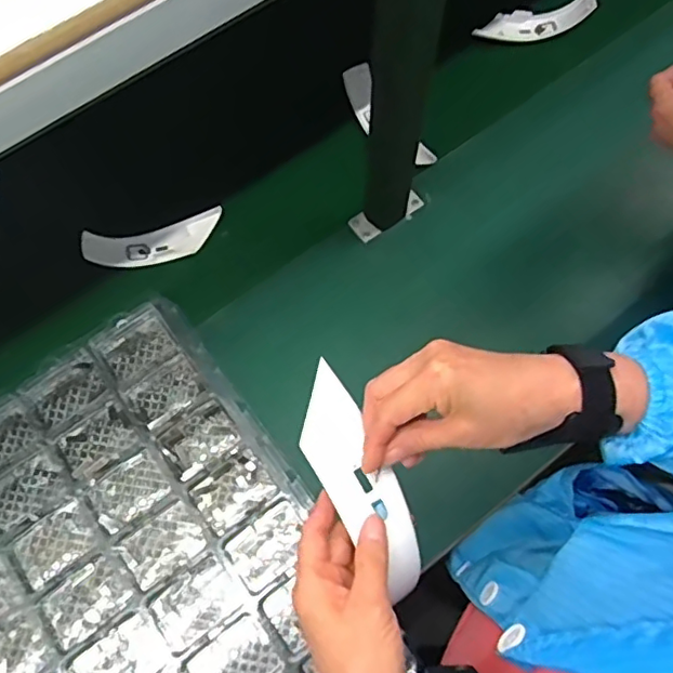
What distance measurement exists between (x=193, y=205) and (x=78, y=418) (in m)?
0.35

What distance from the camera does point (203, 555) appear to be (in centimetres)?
66.1

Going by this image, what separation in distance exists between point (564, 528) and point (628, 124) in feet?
2.33

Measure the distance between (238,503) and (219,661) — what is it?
15.4cm

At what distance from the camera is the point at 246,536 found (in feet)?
2.18

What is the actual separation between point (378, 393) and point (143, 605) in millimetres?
416

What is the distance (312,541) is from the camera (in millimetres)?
399

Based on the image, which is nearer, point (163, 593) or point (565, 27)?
point (163, 593)

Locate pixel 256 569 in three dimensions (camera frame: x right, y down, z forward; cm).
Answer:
(-8.5, 24.8, 65.3)

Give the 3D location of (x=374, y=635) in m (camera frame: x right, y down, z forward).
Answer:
(0.021, 0.169, 0.351)

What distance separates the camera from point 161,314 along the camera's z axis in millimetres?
744

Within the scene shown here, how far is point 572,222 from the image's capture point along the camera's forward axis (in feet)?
3.14

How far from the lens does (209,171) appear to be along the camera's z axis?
0.88 m

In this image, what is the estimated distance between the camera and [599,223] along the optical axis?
938 mm

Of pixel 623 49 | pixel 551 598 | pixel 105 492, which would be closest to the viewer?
pixel 551 598

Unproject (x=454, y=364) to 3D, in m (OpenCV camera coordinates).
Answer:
(0.070, 0.016, 0.366)

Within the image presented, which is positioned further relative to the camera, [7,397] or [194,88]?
[194,88]

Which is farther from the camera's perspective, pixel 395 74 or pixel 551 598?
pixel 395 74

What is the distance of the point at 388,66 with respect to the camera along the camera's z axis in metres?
0.60

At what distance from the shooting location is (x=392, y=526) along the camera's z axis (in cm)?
40.9

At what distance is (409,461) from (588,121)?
0.77m

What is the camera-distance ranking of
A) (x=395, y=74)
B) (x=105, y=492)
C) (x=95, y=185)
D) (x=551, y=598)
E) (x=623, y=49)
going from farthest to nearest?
1. (x=623, y=49)
2. (x=95, y=185)
3. (x=105, y=492)
4. (x=395, y=74)
5. (x=551, y=598)

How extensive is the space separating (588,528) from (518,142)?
761mm
